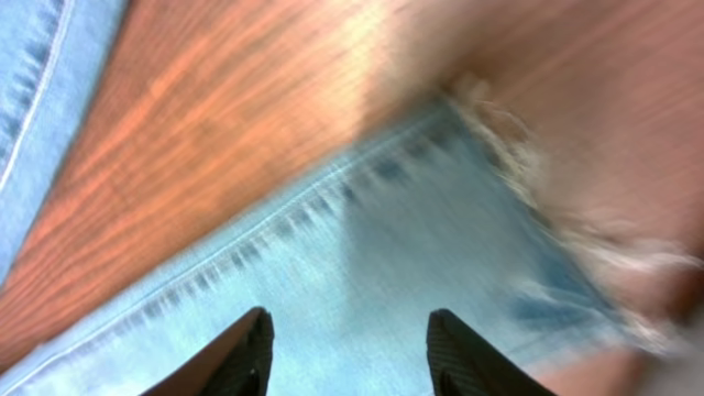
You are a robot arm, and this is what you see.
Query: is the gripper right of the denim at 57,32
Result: yes
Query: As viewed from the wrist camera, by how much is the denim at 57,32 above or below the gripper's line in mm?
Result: up: 72 mm
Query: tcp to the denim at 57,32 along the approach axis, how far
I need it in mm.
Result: 94 mm
